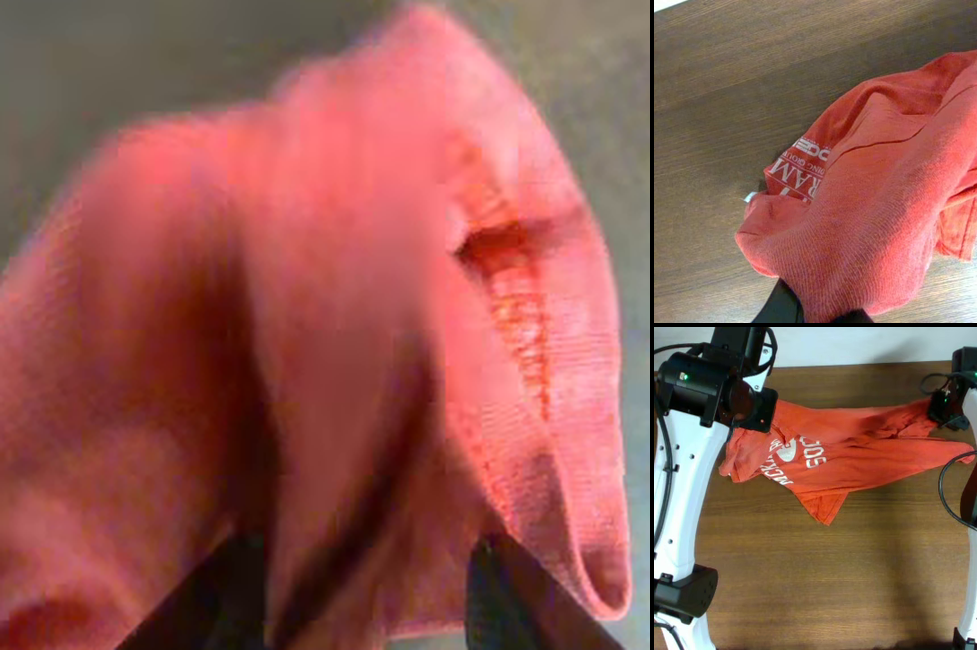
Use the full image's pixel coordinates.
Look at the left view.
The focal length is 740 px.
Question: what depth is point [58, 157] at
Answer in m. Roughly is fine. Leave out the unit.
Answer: 0.09

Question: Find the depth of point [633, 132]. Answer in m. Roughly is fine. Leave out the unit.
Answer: 0.08

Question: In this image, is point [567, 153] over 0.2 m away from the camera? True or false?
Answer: False.

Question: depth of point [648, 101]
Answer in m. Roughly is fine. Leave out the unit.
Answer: 0.08

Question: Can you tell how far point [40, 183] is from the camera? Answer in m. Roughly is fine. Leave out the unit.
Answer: 0.09

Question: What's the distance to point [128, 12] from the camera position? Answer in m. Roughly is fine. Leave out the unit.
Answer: 0.09

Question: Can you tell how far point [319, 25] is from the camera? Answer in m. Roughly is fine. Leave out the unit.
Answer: 0.08

